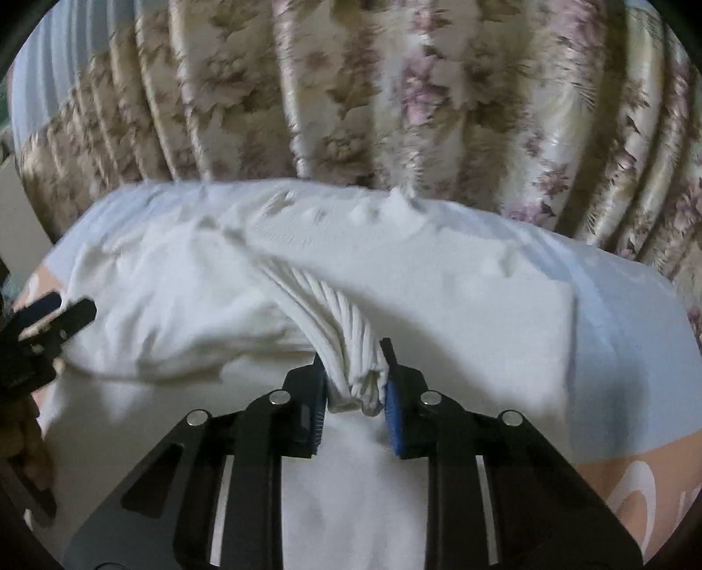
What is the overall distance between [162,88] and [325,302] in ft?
2.195

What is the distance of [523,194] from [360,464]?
0.435 metres

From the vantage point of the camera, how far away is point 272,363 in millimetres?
141

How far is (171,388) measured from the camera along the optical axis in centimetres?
13.5

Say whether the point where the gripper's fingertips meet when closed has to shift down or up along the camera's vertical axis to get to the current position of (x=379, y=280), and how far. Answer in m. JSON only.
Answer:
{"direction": "up", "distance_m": 0.036}

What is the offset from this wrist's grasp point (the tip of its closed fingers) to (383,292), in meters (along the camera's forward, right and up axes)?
(0.051, 0.020, 0.029)

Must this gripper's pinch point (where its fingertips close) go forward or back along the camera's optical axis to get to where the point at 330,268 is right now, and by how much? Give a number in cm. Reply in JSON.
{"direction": "forward", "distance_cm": 6.8}

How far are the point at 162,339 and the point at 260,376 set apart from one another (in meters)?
0.079

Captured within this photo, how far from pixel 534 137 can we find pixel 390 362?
408 millimetres

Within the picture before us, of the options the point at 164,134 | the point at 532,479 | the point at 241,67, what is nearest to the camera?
the point at 532,479

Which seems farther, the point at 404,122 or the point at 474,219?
the point at 404,122

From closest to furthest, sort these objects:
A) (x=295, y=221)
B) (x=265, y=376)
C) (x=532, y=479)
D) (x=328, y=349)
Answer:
(x=532, y=479) → (x=328, y=349) → (x=265, y=376) → (x=295, y=221)

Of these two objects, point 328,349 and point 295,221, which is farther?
point 295,221

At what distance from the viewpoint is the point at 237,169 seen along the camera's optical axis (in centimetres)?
51.7

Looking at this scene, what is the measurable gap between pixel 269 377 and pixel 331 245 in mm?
116

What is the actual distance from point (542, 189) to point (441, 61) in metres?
0.236

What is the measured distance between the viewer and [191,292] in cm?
16.3

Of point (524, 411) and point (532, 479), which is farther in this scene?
point (524, 411)

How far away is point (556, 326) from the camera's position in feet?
0.454

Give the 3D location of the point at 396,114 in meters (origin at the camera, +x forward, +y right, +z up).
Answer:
(0.369, 0.072, 0.263)

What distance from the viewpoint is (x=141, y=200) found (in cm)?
30.8

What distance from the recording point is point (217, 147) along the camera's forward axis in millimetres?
456

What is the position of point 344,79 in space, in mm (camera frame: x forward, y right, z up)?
(375, -12, 349)

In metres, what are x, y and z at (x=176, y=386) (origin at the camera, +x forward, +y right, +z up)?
(0.136, -0.110, -0.067)

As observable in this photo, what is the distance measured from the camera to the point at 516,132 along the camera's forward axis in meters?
0.330

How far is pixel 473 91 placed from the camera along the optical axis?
0.315 m

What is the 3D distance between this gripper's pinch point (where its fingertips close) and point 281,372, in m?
0.042
